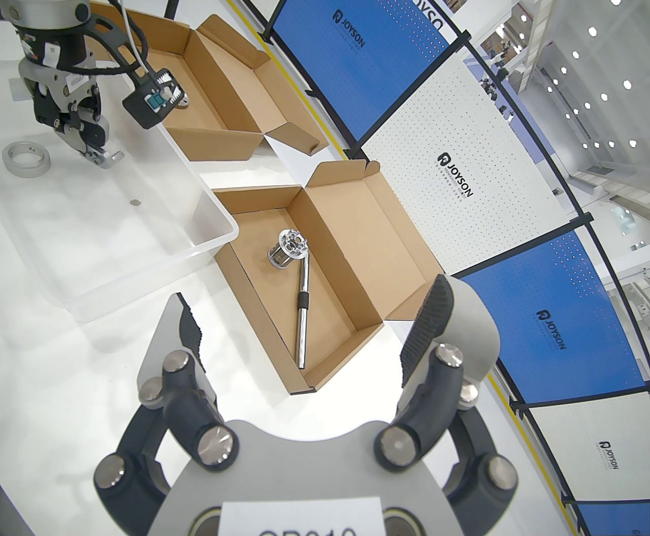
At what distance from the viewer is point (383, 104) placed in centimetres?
183.4

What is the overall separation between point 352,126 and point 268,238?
77.64 inches

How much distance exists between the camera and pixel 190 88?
1.647 feet

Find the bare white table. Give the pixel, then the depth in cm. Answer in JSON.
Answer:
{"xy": [75, 366], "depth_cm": 23.0}

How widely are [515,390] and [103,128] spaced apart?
2892mm

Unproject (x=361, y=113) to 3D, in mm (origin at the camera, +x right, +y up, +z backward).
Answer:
(350, 1240, -1946)

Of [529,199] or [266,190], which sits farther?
[529,199]

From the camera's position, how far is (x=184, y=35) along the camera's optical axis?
50.5 cm

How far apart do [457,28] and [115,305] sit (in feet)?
7.18

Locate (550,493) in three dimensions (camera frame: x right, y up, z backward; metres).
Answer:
(2.011, -1.966, -1.844)

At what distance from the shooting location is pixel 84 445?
20.8cm

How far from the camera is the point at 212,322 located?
12.99 inches

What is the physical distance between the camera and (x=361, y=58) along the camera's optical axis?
1751 mm

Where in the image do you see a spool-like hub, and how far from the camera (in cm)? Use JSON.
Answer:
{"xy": [286, 249], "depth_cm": 40.5}

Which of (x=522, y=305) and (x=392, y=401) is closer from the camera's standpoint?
(x=392, y=401)

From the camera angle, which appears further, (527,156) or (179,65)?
(527,156)

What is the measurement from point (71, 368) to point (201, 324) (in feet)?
0.43

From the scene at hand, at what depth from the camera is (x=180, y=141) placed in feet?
1.28

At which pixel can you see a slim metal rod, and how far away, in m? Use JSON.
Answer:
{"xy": [302, 310], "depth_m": 0.411}

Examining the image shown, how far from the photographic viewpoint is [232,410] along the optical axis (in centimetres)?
29.8
